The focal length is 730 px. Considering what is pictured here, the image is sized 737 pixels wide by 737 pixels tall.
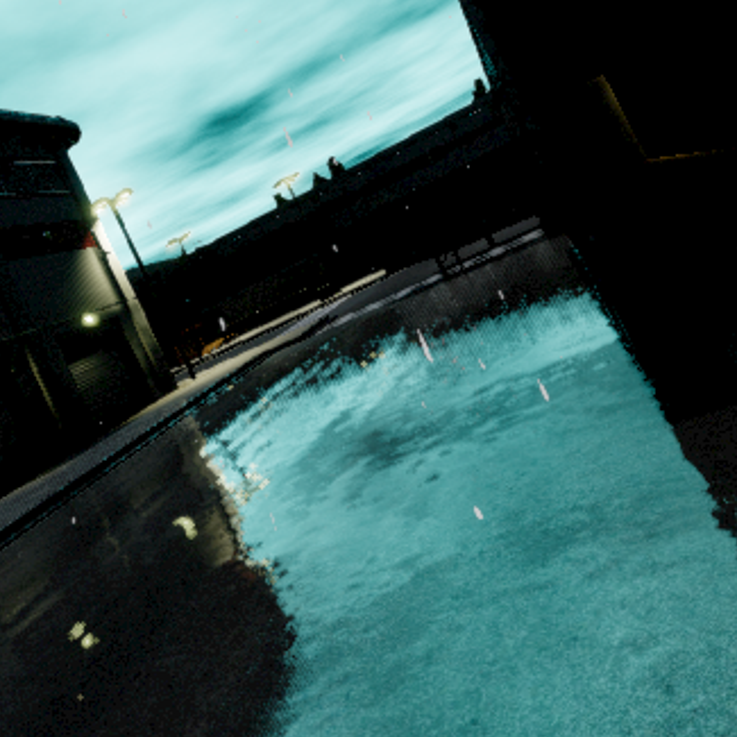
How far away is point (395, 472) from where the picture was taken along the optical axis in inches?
335

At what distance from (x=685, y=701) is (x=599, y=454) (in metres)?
3.11

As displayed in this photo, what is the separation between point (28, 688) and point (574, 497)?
5290 millimetres

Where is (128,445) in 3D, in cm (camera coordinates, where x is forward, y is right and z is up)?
(2075, -711, -223)

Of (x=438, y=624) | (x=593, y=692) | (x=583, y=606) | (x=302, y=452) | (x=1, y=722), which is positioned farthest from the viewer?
(x=302, y=452)

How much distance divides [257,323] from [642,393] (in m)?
60.3

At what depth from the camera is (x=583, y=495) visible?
6068 millimetres

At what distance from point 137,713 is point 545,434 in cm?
448

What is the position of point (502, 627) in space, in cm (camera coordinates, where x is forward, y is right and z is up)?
(481, 73, -150)

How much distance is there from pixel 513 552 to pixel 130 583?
201 inches

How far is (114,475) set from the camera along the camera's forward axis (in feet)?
59.1

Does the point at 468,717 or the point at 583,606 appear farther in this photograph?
the point at 583,606

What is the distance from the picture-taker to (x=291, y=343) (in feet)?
106

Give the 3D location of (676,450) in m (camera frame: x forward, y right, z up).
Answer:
(6.17, 2.24, -0.56)

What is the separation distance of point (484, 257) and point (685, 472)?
2598 centimetres

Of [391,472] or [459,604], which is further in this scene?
[391,472]

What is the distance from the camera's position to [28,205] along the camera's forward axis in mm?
28782

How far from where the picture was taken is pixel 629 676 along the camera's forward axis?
157 inches

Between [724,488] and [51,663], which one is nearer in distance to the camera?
[724,488]

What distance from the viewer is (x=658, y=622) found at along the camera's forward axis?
4302mm

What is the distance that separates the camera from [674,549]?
16.0ft

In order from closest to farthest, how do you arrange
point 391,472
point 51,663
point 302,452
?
point 51,663 → point 391,472 → point 302,452

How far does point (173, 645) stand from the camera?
6499mm
